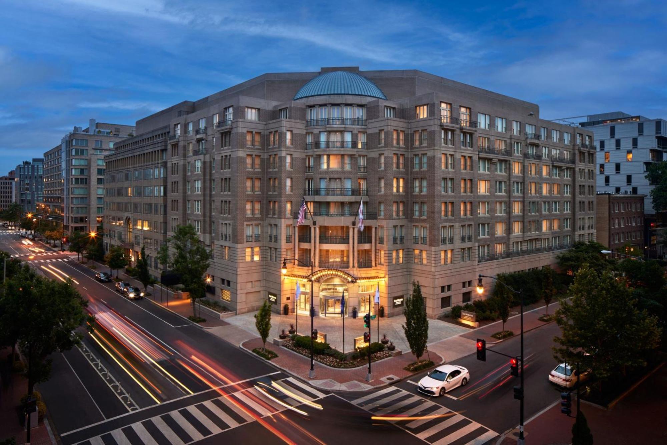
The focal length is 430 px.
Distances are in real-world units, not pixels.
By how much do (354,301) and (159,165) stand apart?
139 feet

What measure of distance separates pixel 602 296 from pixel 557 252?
45.8 m

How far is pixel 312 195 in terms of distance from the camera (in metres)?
51.8

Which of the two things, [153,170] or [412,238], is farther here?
[153,170]

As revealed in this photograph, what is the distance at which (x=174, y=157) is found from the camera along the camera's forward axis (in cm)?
6506

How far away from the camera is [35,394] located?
26.2 m

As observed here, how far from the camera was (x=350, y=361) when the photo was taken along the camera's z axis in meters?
35.0

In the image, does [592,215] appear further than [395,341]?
Yes

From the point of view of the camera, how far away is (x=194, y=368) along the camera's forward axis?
110 feet

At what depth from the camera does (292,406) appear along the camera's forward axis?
88.4 ft

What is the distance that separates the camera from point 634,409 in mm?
26391

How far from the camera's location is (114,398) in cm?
2794

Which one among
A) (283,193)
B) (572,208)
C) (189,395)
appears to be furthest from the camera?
(572,208)

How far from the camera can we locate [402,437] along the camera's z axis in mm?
23109

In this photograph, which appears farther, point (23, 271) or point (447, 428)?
point (23, 271)

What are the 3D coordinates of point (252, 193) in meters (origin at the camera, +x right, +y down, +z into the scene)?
(-9.86, -3.48, 52.09)

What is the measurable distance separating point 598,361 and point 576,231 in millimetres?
53542

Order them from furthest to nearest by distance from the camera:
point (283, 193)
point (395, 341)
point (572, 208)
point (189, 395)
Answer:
point (572, 208) > point (283, 193) > point (395, 341) > point (189, 395)

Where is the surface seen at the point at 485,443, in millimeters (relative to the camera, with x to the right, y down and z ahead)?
(8058, 11668, 22719)

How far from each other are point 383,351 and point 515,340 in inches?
547

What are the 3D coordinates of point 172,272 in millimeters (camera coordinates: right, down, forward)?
(-22387, 6899, 59594)

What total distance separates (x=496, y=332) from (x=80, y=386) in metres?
36.8

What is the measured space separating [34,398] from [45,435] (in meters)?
2.41
